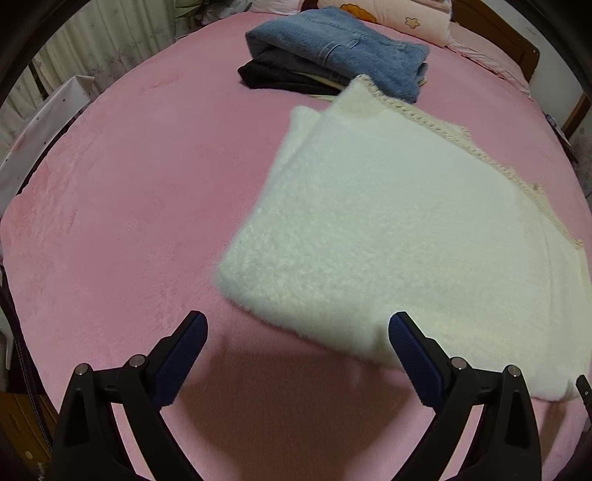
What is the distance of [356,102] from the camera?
0.711 ft

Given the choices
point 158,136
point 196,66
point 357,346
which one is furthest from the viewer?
point 196,66

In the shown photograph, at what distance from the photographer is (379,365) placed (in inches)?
5.38

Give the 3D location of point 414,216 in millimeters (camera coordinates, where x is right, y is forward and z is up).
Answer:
(103, 177, 30)

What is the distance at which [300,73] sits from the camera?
0.260 meters

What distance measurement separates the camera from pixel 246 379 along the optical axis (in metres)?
0.137

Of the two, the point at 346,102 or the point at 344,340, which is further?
the point at 346,102

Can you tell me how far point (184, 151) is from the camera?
0.751 ft

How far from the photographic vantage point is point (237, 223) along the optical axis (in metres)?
0.189

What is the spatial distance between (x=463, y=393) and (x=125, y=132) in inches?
18.28

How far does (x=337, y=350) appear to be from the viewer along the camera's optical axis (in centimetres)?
14.1

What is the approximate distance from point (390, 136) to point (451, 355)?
8.58 inches

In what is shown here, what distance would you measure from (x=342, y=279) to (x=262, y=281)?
0.174 ft

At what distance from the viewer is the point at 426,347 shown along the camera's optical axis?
7.5cm

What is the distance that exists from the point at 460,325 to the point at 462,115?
0.390 m

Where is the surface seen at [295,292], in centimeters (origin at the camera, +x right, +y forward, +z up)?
(0.0, 14.4, -2.7)

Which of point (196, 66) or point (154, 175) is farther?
point (196, 66)
